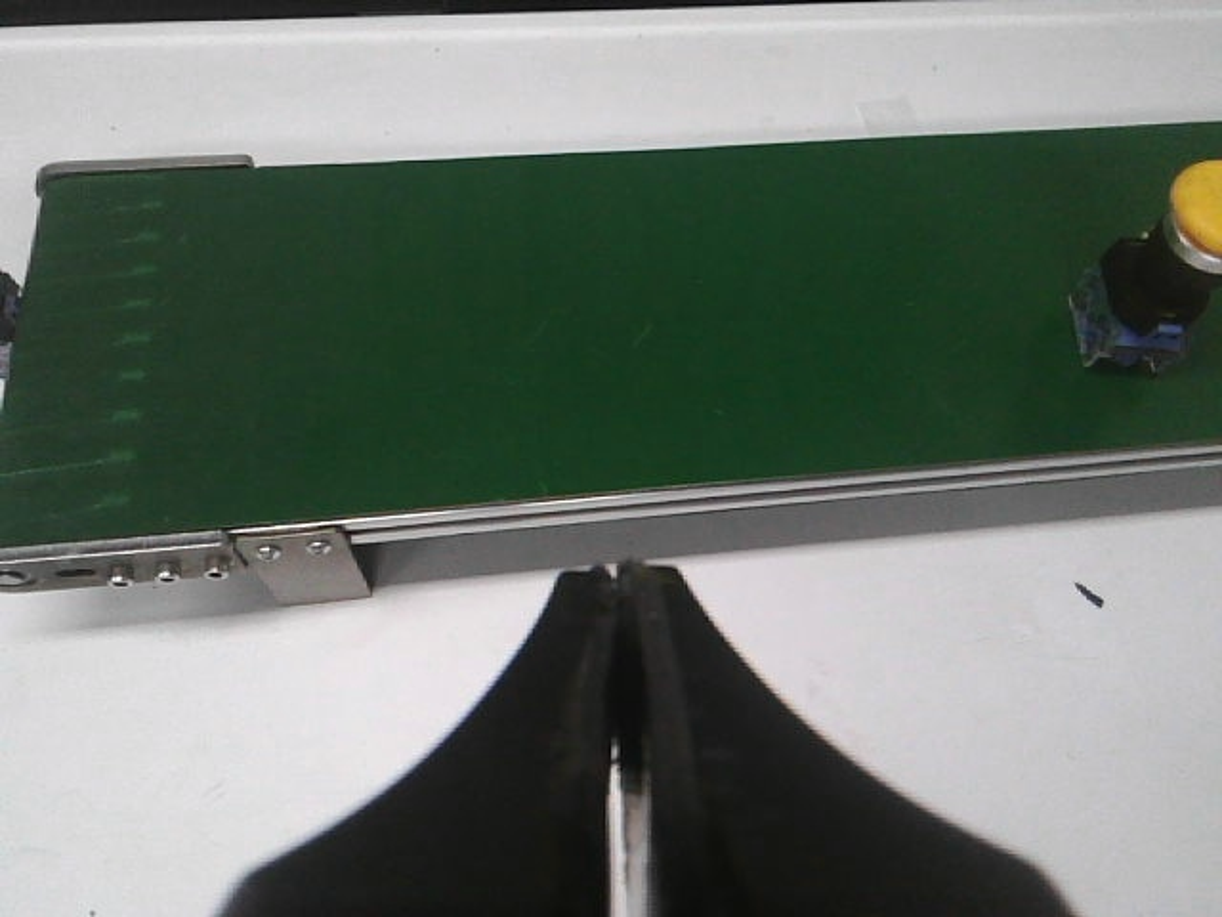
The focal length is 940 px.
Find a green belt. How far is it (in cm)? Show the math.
Position in the image: (573, 327)
Edges: (15, 362), (1069, 292)
Apparent size = √((1069 - 15)² + (362 - 292)²) = 1056 px
Actual size ≈ 38.0 cm
Distance from the camera = focal length × actual size / apparent size = 940 × 38.0 / 1056 = 33.8 cm
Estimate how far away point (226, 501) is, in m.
0.302
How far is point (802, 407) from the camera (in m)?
0.333
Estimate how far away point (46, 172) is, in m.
0.356
